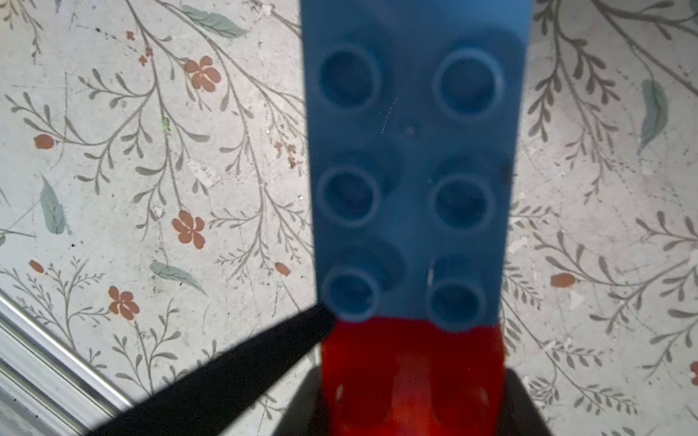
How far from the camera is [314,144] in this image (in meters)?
0.065

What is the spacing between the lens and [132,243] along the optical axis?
24.8 centimetres

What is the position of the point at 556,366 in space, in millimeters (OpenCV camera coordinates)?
(100, 65, 217)

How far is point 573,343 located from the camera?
209 millimetres

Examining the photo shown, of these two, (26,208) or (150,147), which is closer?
(150,147)

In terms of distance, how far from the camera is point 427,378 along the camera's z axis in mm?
81

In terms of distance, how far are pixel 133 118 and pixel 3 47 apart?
0.209 feet

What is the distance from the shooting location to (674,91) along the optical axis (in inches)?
5.86

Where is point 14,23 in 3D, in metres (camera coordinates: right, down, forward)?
(-0.144, -0.081, 0.210)

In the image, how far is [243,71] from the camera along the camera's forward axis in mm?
192

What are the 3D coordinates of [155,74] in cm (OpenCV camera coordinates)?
(-8.3, -5.9, 20.3)

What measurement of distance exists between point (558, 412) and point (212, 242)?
187 millimetres

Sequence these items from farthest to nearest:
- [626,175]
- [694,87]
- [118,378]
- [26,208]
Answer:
[118,378], [26,208], [626,175], [694,87]

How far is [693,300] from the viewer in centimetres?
18.4

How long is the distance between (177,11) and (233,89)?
3.6 cm

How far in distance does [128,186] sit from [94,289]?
6.6 cm

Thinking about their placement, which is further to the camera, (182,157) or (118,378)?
(118,378)

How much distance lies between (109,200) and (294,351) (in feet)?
0.656

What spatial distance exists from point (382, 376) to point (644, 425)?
0.207m

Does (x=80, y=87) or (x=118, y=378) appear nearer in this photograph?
(x=80, y=87)

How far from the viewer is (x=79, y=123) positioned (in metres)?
0.224

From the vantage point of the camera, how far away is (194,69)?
19.7 centimetres

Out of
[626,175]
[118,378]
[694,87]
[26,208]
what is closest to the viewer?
[694,87]
